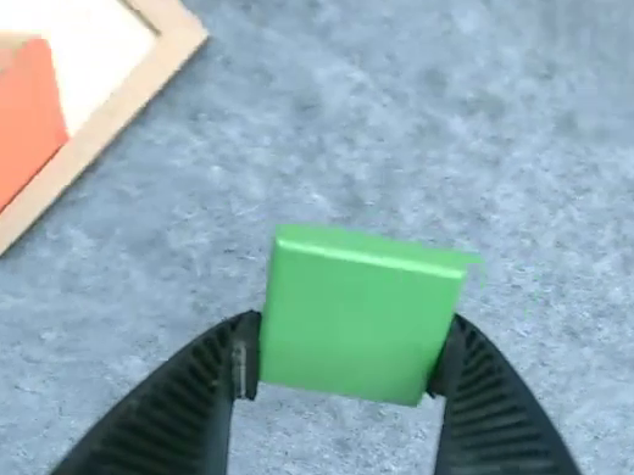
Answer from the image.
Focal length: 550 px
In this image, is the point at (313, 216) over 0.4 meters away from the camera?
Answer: No
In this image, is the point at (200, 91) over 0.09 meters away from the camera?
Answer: Yes
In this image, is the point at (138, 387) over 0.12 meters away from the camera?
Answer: No
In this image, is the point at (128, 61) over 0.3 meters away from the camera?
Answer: No
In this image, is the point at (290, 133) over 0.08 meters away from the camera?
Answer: Yes
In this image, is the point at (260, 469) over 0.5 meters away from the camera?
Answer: No
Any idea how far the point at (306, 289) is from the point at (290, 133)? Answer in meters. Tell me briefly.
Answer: Roughly 0.090 meters in a straight line.
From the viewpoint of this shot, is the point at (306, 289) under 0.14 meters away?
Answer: Yes
